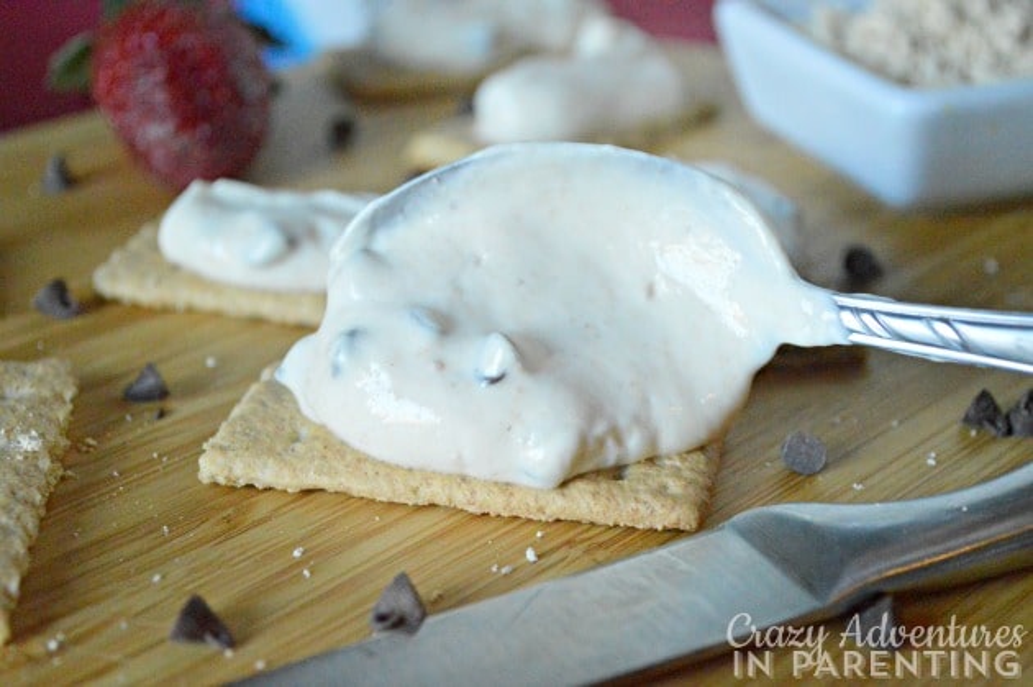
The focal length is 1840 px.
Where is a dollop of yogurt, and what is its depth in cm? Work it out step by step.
Position in the image: (548, 315)
Opposite edges: (282, 364), (823, 291)
Size in pixels = √((823 - 282)² + (364 - 291)²) = 546 px
Physical size ≈ 6.7 cm
Distance = focal length · physical size / size in pixels = 1840 · 6.7 / 546 = 22.6 cm
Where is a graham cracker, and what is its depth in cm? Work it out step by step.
Position in the image: (356, 474)
Opposite edges: (209, 445), (705, 504)
Size in pixels = √((705 - 209)² + (504 - 445)²) = 499 px
Physical size ≈ 6.1 cm
Distance = focal length · physical size / size in pixels = 1840 · 6.1 / 499 = 22.5 cm
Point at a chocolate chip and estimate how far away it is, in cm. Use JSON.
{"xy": [200, 625], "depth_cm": 20.5}
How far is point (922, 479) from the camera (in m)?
0.228
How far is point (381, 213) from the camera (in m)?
0.234
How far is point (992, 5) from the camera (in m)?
0.288
